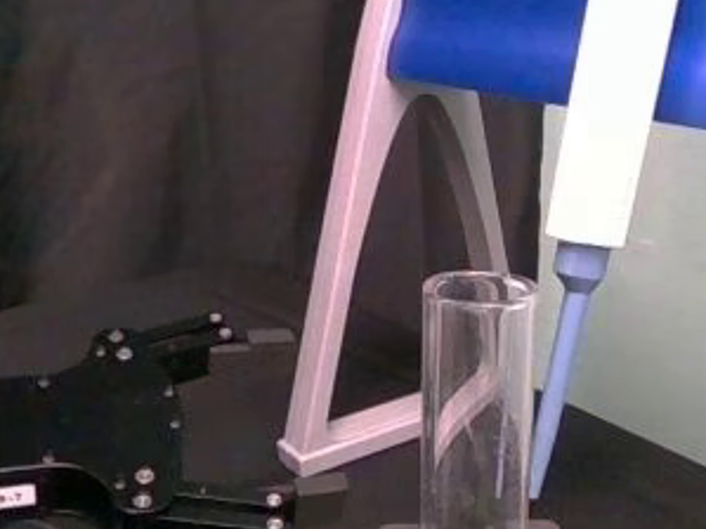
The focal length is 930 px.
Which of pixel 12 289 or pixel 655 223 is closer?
pixel 12 289

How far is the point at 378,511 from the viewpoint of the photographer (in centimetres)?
47.2

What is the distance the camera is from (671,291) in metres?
0.871

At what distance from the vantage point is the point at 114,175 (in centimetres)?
76.2

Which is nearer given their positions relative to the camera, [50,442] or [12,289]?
[50,442]

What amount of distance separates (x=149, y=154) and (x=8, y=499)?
50.0 centimetres

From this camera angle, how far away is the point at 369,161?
472 mm

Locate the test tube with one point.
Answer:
(478, 416)

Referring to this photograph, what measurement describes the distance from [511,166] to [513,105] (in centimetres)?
6.0

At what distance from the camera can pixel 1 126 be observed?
27.53 inches

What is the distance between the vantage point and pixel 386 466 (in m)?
0.510

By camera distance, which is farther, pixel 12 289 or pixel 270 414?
pixel 12 289

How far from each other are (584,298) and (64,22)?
20.22 inches

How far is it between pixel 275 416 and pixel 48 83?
1.081ft

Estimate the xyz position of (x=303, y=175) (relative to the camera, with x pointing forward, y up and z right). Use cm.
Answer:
(84.7, 8.0, -4.4)

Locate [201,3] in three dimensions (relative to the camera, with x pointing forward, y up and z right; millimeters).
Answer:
(756, 211, -121)

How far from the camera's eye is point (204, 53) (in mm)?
770

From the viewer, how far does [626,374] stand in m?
0.946
